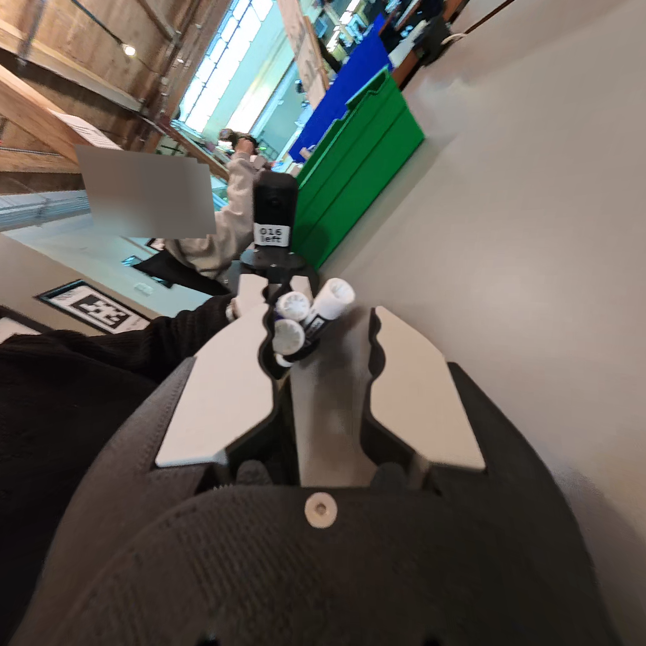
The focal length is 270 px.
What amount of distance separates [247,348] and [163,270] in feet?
4.246

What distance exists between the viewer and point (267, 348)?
102 millimetres

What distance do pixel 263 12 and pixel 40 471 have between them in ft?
23.770

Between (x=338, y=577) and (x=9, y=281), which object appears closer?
(x=338, y=577)

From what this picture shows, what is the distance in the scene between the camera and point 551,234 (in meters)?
0.160

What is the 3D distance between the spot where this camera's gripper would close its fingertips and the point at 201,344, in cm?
35.2

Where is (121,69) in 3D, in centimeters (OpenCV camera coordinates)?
(-304.5, -384.0, 410.5)

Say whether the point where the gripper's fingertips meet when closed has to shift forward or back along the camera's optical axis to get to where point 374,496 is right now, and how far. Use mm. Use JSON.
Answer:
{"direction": "back", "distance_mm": 93}

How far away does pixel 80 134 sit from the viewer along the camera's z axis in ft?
4.869

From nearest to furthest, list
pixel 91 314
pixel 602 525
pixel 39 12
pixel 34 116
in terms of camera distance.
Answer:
pixel 602 525 < pixel 91 314 < pixel 34 116 < pixel 39 12

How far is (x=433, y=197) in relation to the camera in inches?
11.36

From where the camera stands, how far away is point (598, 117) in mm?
176

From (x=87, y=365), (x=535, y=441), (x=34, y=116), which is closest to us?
(x=535, y=441)

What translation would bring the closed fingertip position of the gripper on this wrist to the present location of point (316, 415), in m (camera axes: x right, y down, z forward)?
(-0.005, 0.091, 0.101)

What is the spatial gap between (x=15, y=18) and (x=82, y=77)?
816 mm

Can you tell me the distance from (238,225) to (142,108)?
5690 mm

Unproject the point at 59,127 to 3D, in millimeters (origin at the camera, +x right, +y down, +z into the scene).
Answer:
(-1431, -1063, 1473)

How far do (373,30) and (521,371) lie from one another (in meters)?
0.932

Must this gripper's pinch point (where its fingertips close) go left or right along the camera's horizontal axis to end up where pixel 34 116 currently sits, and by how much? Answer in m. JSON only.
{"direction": "left", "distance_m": 1.541}

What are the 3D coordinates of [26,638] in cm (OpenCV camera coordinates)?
(-4.3, 4.6, 3.9)

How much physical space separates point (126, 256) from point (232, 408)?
5.570 metres

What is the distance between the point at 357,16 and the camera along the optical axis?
161.19 inches

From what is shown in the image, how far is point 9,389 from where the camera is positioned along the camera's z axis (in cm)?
29.5

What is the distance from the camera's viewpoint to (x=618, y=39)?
199 millimetres

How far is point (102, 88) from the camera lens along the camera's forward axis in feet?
11.992

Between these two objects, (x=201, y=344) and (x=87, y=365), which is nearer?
(x=87, y=365)
